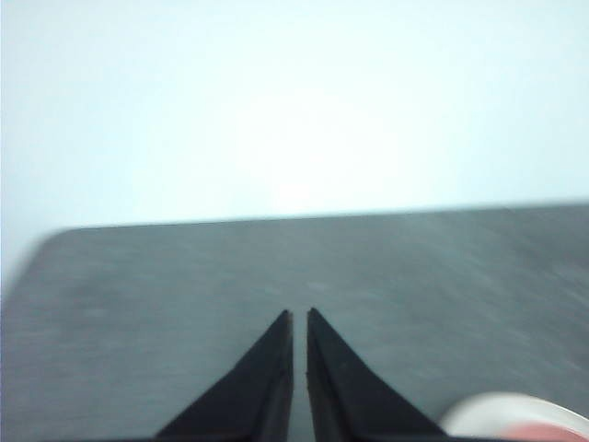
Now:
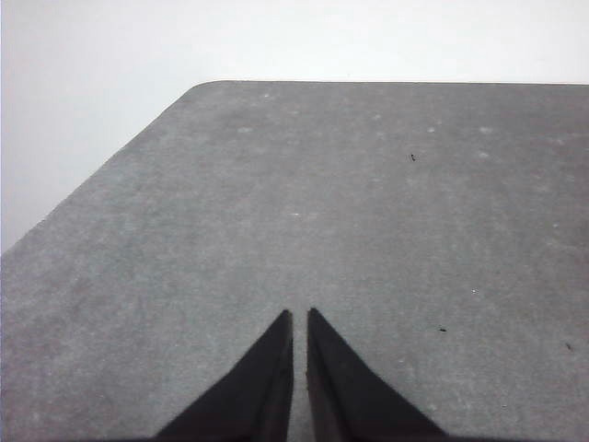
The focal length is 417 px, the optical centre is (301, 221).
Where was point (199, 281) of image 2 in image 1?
out of view
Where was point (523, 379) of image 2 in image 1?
out of view
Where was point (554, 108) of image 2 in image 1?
[368, 249]
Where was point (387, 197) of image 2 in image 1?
hidden
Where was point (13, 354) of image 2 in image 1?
out of view
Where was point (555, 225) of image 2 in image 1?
hidden
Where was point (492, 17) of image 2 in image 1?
[314, 170]
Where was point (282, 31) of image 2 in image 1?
[125, 186]
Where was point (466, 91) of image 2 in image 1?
[300, 231]
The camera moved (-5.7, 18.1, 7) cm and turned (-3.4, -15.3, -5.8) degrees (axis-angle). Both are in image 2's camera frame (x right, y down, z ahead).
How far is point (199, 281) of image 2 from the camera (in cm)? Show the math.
Same point in image 1: out of view, so can't triangulate
Depth by eye ≈ 30.6 cm
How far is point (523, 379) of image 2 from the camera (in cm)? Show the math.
Same point in image 1: out of view, so can't triangulate
Depth by eye ≈ 23.4 cm
